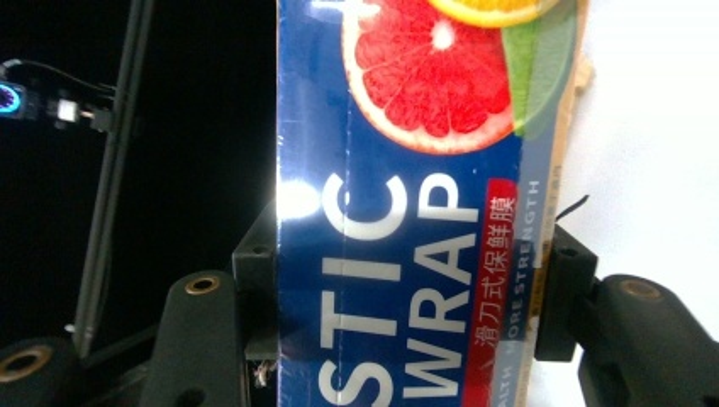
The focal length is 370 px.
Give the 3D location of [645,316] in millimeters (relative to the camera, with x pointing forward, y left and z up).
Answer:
(61, -48, -19)

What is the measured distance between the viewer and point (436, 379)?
73 millimetres

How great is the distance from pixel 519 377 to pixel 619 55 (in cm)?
32.9

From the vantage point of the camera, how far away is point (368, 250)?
7.0 cm

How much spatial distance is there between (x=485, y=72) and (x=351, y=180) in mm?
30

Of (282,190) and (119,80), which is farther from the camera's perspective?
(119,80)

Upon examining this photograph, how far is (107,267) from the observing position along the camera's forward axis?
35.86 inches

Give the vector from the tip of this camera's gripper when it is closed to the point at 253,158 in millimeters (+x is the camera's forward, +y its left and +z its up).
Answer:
(928, 306, 132)

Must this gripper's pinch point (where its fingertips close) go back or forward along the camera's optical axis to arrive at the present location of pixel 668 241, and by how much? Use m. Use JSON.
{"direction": "forward", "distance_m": 0.140}

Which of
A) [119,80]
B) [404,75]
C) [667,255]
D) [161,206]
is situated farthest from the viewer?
[161,206]

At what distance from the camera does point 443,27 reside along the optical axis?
0.06 m

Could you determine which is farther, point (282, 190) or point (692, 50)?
point (692, 50)

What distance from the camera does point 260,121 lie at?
3.371 ft

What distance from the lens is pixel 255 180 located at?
1052 mm

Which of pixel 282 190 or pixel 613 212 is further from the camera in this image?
pixel 613 212

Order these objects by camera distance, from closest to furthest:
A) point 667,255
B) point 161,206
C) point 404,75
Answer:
point 404,75 → point 667,255 → point 161,206

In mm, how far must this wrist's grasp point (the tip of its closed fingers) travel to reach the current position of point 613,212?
256

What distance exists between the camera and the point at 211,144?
984 mm

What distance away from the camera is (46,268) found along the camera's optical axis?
869mm

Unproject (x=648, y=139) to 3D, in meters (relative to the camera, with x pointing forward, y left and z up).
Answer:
(0.272, -0.216, 0.047)

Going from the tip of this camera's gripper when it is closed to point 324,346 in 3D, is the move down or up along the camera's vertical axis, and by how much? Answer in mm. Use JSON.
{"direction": "down", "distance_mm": 23}

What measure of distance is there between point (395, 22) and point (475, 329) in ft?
0.19

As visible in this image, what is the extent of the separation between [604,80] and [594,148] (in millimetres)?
58

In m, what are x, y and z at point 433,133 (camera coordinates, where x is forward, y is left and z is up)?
(0.065, -0.013, 0.012)

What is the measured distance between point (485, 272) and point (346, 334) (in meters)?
0.03

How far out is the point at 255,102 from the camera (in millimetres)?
1012
